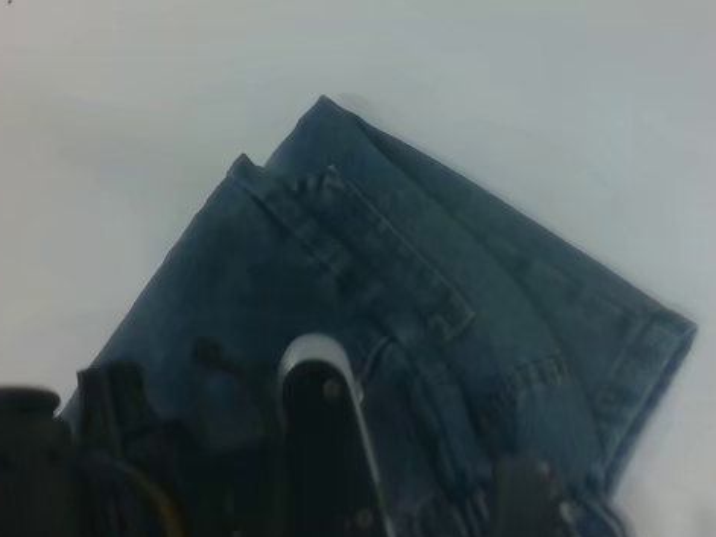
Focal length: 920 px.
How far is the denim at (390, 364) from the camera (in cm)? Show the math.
True size: about 25.9 cm
Opposite edges: (189, 226), (625, 526)
Apparent size = sqrt((625 - 189)^2 + (526 - 226)^2) = 529 px
Distance from the camera = focal length * true size / apparent size = 920 * 25.9 / 529 = 45.0 cm
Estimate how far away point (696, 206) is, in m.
0.434
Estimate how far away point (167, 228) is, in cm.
51.8
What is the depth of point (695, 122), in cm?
44.7
